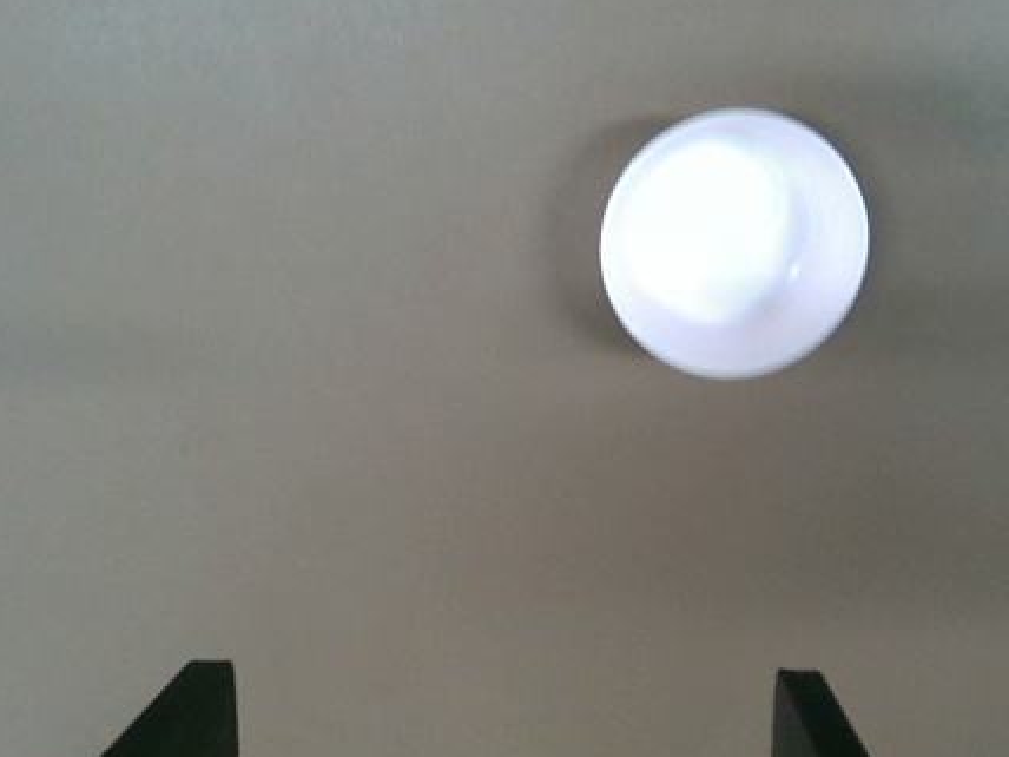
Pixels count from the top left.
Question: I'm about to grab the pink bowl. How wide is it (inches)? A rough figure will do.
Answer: 5

